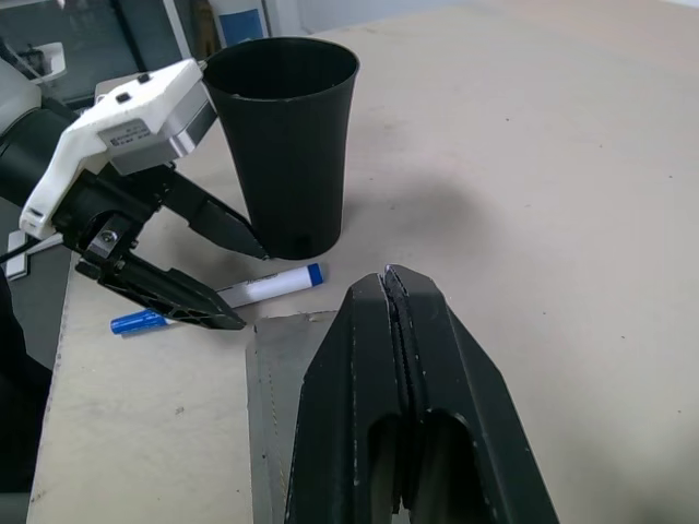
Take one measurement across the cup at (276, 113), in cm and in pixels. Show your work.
Actual size ~ 12.9 cm
Edge pixels: (262, 243), (285, 37)
Size in pixels = sqrt((285 - 262)**2 + (243 - 37)**2) = 207 px
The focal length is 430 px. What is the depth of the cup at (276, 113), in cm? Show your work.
Depth = focal length * actual size / size in pixels = 430 * 12.9 / 207 = 26.8 cm
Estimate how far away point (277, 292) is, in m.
0.27
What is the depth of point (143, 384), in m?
0.23
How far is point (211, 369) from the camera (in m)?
0.23
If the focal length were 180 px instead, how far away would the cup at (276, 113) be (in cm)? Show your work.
Depth = focal length * actual size / size in pixels = 180 * 12.9 / 207 = 11.2 cm
